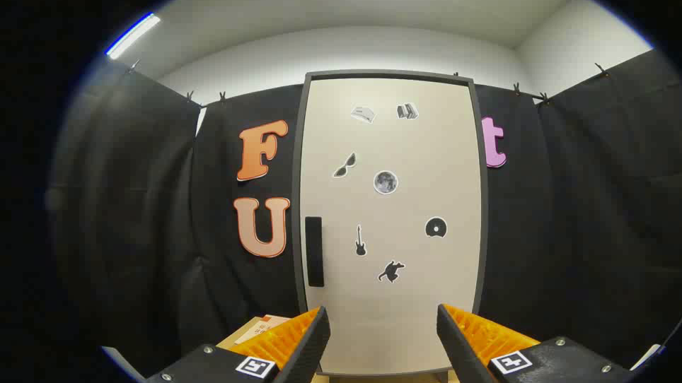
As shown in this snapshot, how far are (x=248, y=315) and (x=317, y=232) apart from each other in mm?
954

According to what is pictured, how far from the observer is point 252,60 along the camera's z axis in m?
1.287

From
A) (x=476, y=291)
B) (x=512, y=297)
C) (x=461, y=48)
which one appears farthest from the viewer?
(x=461, y=48)

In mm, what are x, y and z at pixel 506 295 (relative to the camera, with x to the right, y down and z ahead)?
(839, 608, 858)

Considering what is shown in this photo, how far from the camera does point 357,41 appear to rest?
1.273 meters

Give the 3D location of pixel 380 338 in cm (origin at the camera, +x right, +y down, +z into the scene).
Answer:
(7.0, 34.9, 38.6)

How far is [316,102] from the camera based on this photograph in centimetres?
44.5

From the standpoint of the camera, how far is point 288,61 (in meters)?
1.253

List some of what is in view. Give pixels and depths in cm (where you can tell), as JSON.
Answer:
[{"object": "dark vertical handle", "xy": [314, 251], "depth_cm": 40.6}, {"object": "cardboard box", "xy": [259, 328]}, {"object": "shoe cabinet", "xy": [392, 225], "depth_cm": 40.2}]

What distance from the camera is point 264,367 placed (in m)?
0.065

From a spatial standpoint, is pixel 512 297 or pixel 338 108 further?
pixel 512 297

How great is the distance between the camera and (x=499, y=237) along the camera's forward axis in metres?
0.923

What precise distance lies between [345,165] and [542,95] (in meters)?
1.437

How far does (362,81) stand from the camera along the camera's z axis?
17.20 inches

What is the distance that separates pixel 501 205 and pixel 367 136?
0.924m

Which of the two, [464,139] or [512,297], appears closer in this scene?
[464,139]

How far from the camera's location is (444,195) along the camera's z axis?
15.49 inches

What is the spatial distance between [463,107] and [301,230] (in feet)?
1.393
